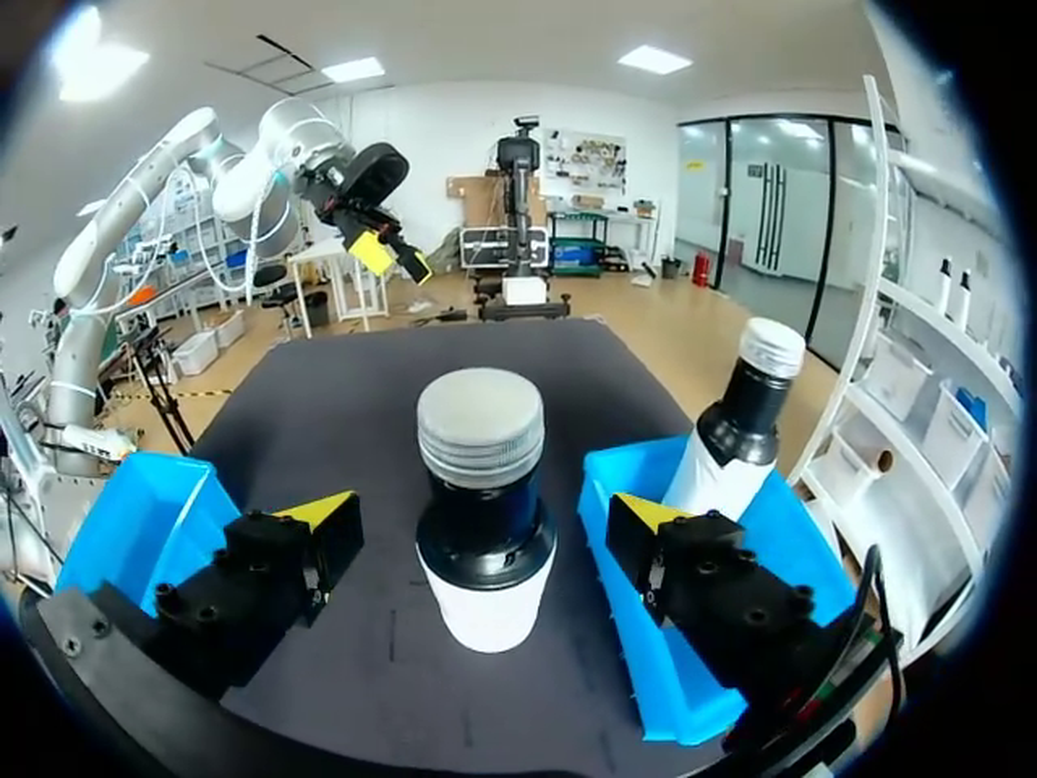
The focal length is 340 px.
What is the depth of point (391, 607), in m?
0.208
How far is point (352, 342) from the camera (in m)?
0.593
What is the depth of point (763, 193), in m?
2.405
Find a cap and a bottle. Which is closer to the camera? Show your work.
Cap: at (480, 414), depth: about 9.9 cm
Bottle: at (729, 457), depth: about 16.0 cm
Depths: 9.9 < 16.0
Answer: cap
